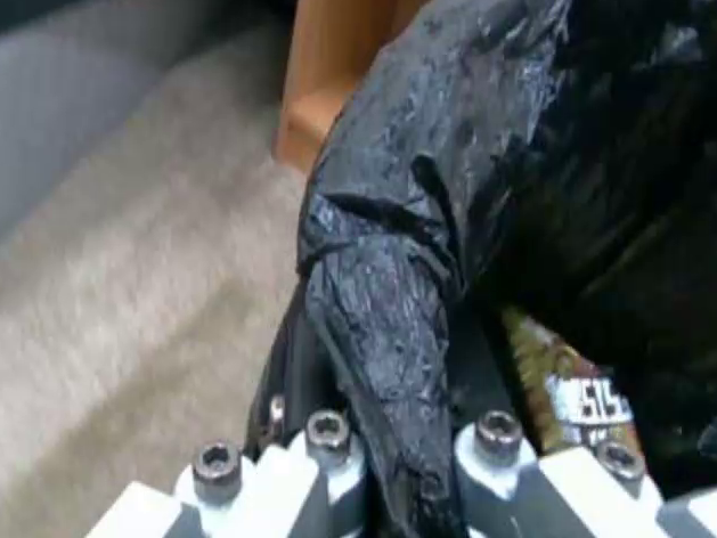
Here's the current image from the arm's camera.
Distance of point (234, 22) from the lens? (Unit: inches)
Approx. 39.3 inches.
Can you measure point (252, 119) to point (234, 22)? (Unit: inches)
Approx. 9.5 inches.
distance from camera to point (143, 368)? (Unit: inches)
Approx. 20.7 inches.
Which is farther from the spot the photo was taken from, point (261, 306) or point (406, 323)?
Point (261, 306).
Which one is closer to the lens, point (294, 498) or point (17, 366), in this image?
Point (294, 498).
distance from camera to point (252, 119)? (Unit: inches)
Approx. 32.7 inches.
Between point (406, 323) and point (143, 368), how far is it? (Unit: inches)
Approx. 18.7 inches.
